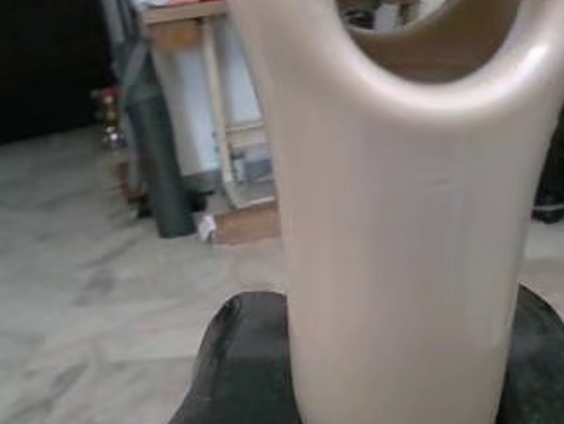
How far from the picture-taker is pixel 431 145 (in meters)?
0.072

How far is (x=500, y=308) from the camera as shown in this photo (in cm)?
6.0

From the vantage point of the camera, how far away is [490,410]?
0.064 metres

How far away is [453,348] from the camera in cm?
5.9

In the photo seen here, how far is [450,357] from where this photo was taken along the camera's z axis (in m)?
0.059

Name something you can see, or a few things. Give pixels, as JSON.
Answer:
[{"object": "broom handle", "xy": [400, 261]}]

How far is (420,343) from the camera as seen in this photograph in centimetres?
5.8

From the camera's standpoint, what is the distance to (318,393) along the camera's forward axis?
2.51 inches

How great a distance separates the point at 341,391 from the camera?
6.2 cm
